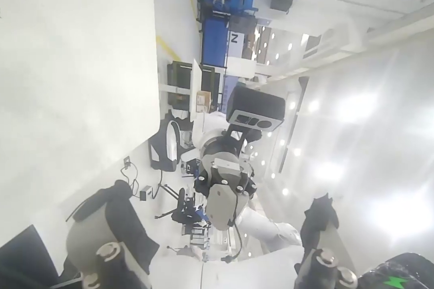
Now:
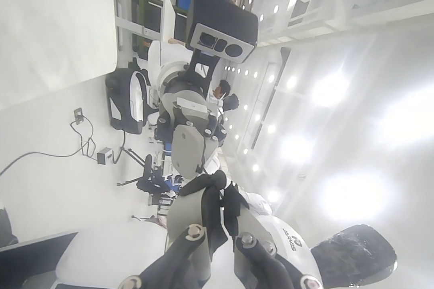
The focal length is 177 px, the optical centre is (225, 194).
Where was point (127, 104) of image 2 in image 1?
[164, 148]
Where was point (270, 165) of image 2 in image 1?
[301, 188]
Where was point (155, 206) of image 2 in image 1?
[188, 236]
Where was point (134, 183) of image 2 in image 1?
[169, 215]
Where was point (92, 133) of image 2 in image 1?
[136, 175]
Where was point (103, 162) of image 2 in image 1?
[144, 198]
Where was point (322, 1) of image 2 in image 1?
[334, 32]
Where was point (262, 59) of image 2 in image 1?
[281, 89]
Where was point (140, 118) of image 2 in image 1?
[175, 158]
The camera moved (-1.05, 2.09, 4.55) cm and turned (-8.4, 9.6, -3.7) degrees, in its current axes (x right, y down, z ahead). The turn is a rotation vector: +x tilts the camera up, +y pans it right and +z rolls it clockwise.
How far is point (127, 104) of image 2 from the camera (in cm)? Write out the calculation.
Match in image 1: (164, 148)
Lens distortion: small
Without the rotation = (164, 148) rotated by (8.4, -9.6, 3.7) degrees = (128, 109)
Parallax in y = 109 - 104 = 5 px, too small to triangulate
Depth by eye: about 200.3 cm
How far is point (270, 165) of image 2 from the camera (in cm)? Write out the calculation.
Match in image 1: (301, 188)
Lens distortion: small
Without the rotation = (301, 188) rotated by (8.4, -9.6, 3.7) degrees = (270, 167)
Parallax in y = 167 - 165 = 2 px, too small to triangulate
Depth by eye: about 609.9 cm
